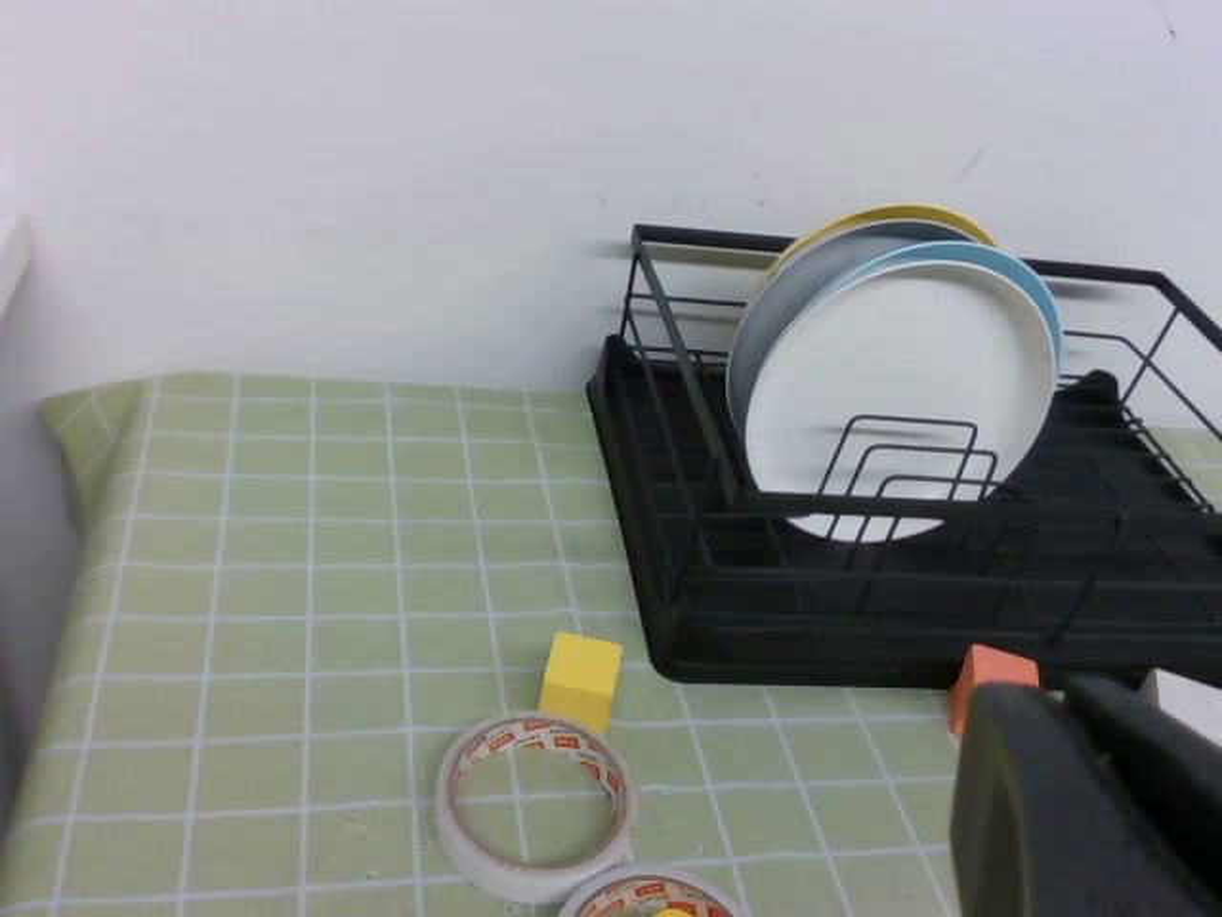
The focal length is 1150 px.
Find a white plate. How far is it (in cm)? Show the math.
Position in the image: (923, 339)
Edges: (761, 373), (1055, 384)
Size in pixels = √((1055 - 761)² + (384 - 373)²) = 294 px
Real size ≈ 19.1 cm
Distance from the camera = focal length · real size / size in pixels = 1150 · 19.1 / 294 = 74.7 cm
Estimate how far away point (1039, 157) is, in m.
0.80
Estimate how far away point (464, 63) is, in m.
0.72
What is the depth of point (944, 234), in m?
0.69
